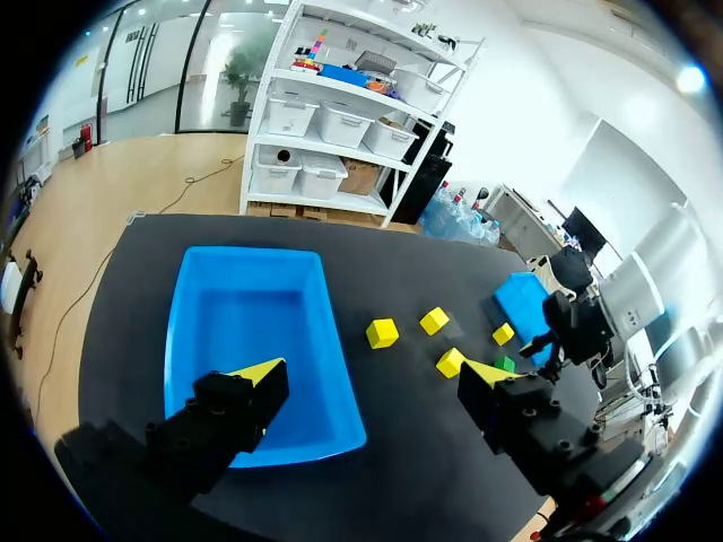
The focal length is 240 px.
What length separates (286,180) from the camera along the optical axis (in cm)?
135.9

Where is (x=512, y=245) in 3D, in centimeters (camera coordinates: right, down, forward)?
(194.4, -42.8, 289.3)

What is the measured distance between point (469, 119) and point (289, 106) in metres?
1.790

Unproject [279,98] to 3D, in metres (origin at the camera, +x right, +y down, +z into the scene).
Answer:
(-0.520, -0.994, 0.982)

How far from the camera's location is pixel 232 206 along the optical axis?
1.409m

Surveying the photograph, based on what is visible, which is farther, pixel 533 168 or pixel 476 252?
pixel 533 168

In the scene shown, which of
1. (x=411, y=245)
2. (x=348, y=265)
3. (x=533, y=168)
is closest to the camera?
(x=348, y=265)

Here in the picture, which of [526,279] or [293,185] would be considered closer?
[526,279]

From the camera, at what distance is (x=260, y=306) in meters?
0.285

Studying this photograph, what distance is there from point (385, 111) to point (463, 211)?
1.070 metres

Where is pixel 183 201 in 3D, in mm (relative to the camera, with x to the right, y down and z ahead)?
(-1346, -533, 1237)

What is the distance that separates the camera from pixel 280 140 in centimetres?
111.6

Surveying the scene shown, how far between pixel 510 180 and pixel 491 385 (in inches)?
131.56

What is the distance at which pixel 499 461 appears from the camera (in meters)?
0.249

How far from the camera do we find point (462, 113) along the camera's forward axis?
5.941 ft

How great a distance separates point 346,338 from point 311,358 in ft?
0.197

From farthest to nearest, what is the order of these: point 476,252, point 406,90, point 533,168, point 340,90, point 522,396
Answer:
point 533,168, point 340,90, point 406,90, point 476,252, point 522,396

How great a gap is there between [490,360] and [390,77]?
1723 mm

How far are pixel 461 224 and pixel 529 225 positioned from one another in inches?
63.60

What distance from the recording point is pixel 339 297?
354 millimetres

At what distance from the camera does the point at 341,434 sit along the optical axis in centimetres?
19.8

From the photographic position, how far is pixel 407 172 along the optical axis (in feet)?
5.252

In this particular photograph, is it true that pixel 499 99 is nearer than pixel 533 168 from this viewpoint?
Yes
